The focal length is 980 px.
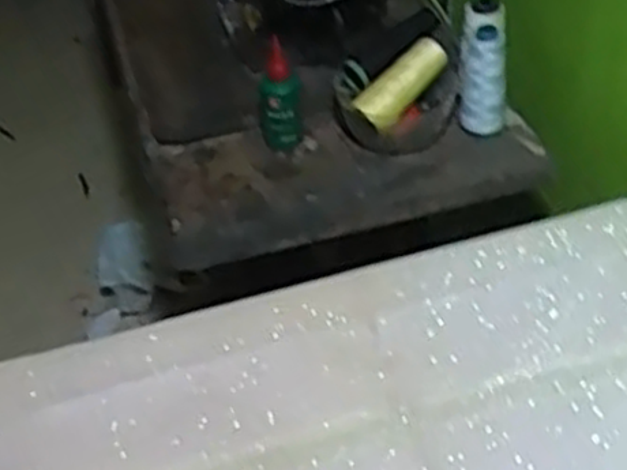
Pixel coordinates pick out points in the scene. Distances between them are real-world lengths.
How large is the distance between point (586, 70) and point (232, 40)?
401 millimetres

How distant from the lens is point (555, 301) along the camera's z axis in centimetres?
81.0

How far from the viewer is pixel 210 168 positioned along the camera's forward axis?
3.207 ft

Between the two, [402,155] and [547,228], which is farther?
[402,155]

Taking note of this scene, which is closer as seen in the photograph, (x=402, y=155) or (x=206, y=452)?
(x=206, y=452)

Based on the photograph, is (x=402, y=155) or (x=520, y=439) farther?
(x=402, y=155)

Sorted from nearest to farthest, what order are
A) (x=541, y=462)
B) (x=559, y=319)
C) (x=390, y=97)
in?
(x=541, y=462), (x=559, y=319), (x=390, y=97)

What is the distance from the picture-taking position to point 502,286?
822mm

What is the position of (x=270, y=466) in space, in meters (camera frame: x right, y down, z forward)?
(-0.031, 0.168, 0.723)

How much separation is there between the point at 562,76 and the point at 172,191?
16.31 inches

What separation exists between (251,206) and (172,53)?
251 mm

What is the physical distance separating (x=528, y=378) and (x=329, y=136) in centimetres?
34.1

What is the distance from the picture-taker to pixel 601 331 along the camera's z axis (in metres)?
0.789

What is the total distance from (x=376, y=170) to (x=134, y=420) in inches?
14.81

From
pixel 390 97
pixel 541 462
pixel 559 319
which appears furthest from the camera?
pixel 390 97

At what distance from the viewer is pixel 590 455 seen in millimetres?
716

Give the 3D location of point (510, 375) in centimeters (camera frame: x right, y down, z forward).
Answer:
(15.1, 10.7, 76.6)

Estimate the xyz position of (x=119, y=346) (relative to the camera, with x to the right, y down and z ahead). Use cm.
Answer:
(-15.8, 9.1, 80.1)

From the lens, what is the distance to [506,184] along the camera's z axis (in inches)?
37.63

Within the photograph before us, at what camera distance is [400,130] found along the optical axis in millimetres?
962

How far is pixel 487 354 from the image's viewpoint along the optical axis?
2.567 feet

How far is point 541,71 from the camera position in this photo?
1034mm

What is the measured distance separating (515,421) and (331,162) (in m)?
0.343
